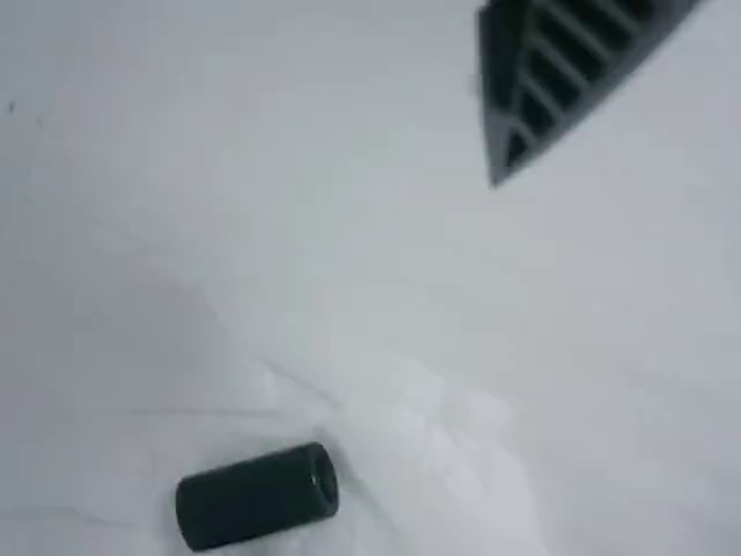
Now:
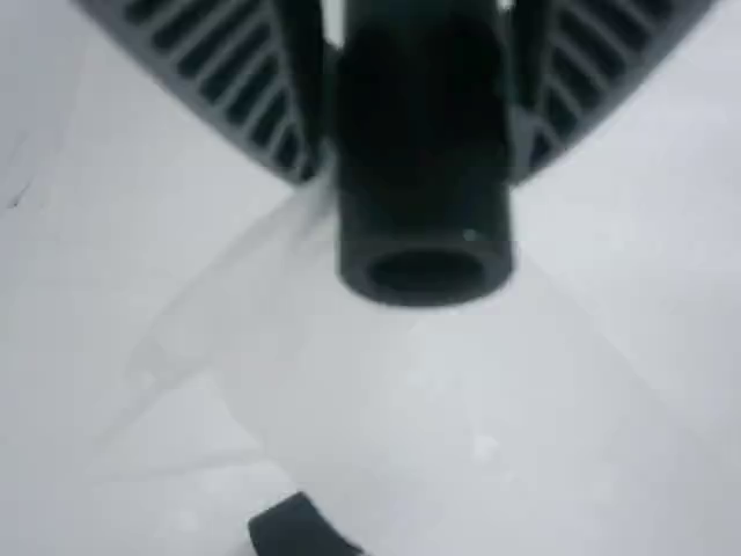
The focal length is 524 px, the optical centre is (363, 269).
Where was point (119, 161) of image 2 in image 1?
[175, 118]
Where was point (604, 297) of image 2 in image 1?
[612, 349]
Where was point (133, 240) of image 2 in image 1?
[160, 192]
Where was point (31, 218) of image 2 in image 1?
[67, 149]
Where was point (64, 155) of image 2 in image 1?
[124, 101]
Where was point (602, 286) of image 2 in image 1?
[611, 338]
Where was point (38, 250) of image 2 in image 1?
[60, 181]
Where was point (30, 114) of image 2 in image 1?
[108, 58]
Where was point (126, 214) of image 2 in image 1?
[163, 167]
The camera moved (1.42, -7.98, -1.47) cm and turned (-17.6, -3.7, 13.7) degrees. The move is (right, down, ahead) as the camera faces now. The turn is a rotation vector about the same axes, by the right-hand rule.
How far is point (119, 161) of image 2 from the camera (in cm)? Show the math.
Same point in image 1: (175, 118)
Lens distortion: small
With the camera's turn undone = (175, 118) rotated by (17.6, 3.7, -13.7) degrees = (136, -17)
Disparity in y = -17 - 161 = -178 px
Pixels from centre = -17 - 269 = -286 px
Depth = (focal length * move down - pixels from centre * move ahead) / disparity = (524 * (-7.98) - (-286) * (-1.47)) / (-178) = (-4181.52 - 420.42) / (-178) = -4601.94 / (-178) = 25.9 cm
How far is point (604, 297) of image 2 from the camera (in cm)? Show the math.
Same point in image 1: (612, 349)
Lens distortion: small
With the camera's turn undone = (612, 349) rotated by (17.6, 3.7, -13.7) degrees = (653, 119)
Disparity in y = 119 - 297 = -178 px
Pixels from centre = 119 - 269 = -150 px
Depth = (focal length * move down - pixels from centre * move ahead) / disparity = (524 * (-7.98) - (-150) * (-1.47)) / (-178) = (-4181.52 - 220.5) / (-178) = -4402.02 / (-178) = 24.7 cm
